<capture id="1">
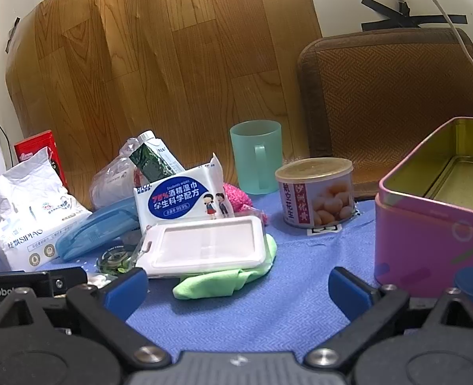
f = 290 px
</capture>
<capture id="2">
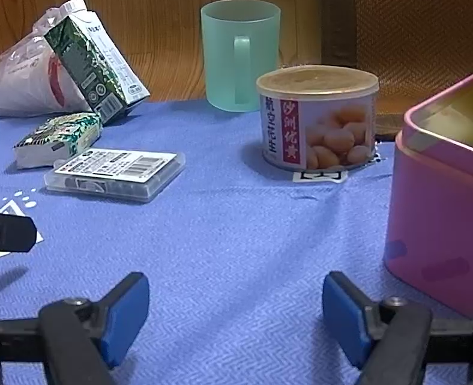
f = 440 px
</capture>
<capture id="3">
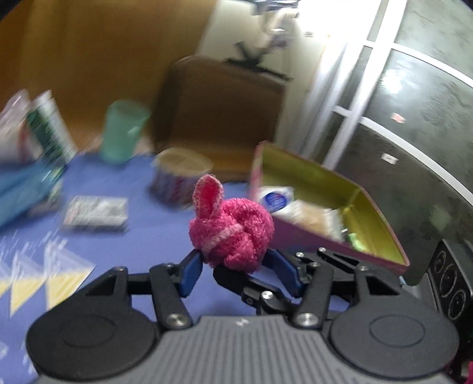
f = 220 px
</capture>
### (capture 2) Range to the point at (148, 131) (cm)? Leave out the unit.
38.6

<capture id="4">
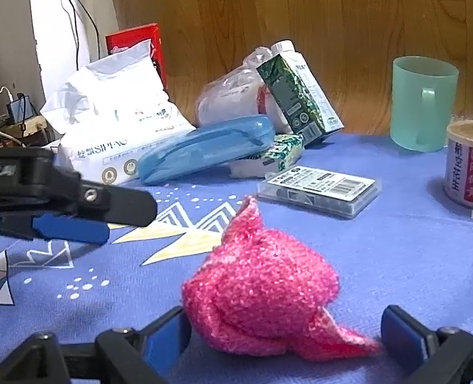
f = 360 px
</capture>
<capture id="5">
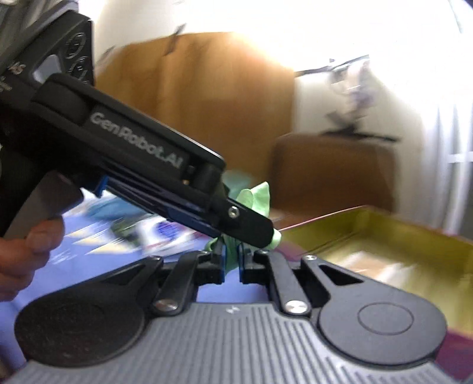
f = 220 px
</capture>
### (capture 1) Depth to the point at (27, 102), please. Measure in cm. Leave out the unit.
59.3

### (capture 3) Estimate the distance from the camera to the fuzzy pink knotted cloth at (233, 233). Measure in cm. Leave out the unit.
13.0

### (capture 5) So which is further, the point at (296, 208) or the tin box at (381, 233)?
point at (296, 208)

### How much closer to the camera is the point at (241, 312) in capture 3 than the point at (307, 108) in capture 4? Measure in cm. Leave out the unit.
19.8

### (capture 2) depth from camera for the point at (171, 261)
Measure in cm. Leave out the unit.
21.3

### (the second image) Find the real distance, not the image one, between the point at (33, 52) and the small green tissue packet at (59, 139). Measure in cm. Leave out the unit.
22.6

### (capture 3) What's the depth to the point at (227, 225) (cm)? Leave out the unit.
13.2

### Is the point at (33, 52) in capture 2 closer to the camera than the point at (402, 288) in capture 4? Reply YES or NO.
NO

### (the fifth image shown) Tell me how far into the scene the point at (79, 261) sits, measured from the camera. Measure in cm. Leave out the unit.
23.8

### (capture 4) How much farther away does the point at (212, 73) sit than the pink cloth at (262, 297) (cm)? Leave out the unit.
51.7

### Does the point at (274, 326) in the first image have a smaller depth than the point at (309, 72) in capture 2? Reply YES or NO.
YES

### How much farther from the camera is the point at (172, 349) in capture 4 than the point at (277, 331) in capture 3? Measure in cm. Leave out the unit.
5.8

